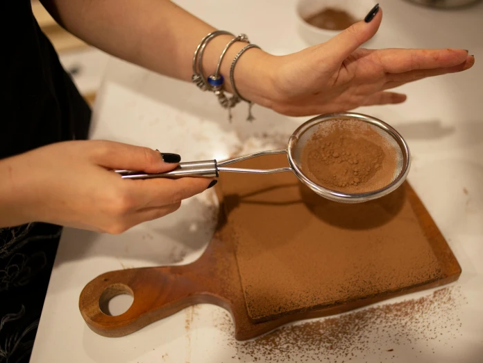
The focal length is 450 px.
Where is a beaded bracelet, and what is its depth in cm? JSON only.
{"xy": [220, 79], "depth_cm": 37.9}
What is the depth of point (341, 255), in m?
0.340
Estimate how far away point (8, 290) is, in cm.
34.4
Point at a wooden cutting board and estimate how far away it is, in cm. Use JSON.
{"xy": [273, 266], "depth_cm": 33.7}
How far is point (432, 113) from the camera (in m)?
0.443
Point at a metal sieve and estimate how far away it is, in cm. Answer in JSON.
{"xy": [296, 163], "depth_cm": 34.7}
